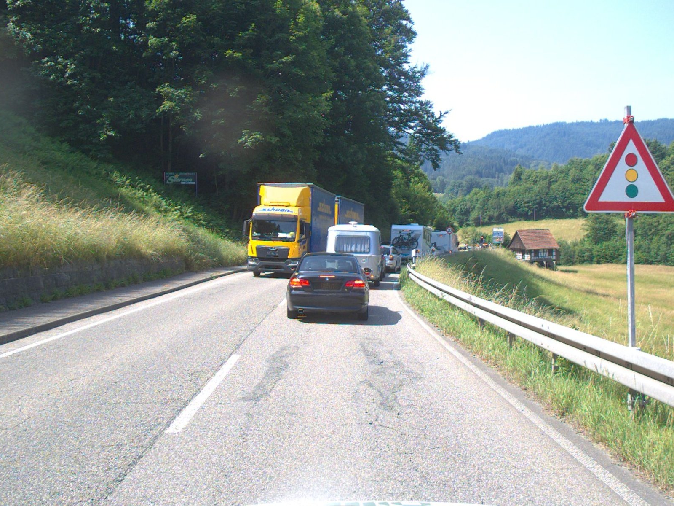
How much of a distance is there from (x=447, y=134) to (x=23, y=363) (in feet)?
237

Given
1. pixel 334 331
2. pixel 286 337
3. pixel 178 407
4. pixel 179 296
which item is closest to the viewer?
pixel 178 407

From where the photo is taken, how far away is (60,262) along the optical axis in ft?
55.3

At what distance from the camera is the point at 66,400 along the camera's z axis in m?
6.59

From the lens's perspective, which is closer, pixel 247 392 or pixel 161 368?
pixel 247 392

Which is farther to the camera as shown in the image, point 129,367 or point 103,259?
point 103,259

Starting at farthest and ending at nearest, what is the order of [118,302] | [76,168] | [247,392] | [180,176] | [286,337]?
[180,176]
[76,168]
[118,302]
[286,337]
[247,392]

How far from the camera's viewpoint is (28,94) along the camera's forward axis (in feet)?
134

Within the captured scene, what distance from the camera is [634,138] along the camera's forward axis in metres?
5.63

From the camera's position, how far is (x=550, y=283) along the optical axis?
6847cm

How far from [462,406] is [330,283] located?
23.4ft

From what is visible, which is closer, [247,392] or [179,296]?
[247,392]

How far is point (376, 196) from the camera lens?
74.2m

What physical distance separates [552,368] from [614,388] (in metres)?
1.24

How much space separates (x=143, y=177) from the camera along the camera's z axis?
42393 millimetres

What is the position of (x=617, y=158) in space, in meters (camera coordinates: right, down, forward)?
(2.33, -0.75, 5.64)

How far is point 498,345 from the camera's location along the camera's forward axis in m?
9.46

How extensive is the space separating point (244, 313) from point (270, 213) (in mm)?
14859

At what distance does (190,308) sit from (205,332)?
173 inches

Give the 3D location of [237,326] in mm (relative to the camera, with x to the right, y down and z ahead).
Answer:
(-1850, 1309, 12693)

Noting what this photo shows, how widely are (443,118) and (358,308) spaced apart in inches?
2634

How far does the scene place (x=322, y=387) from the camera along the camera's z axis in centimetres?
741

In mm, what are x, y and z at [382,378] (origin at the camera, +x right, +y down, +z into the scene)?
(539, 1416, 8092)
